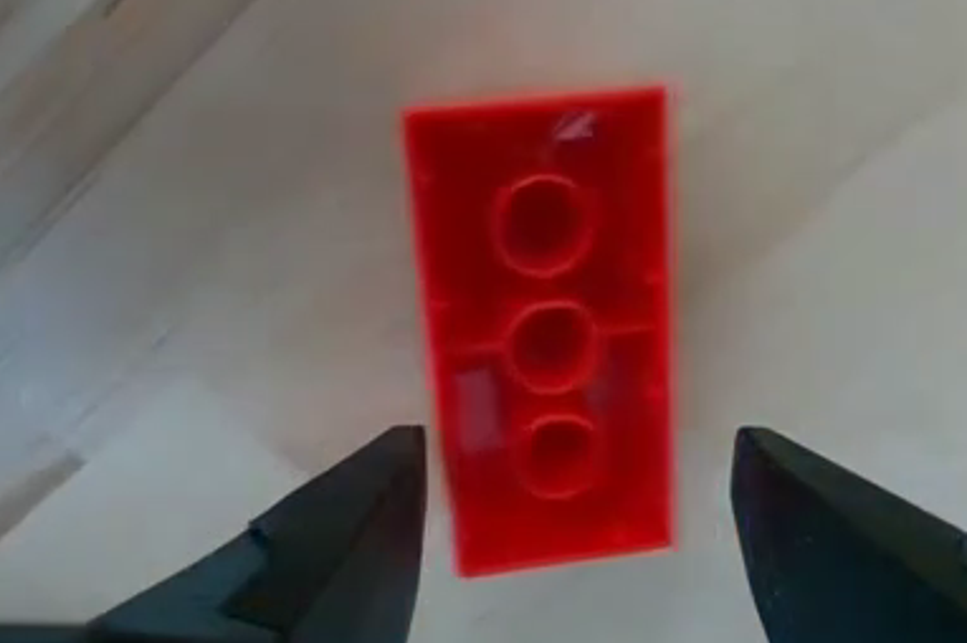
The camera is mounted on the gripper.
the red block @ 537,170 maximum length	3 inches
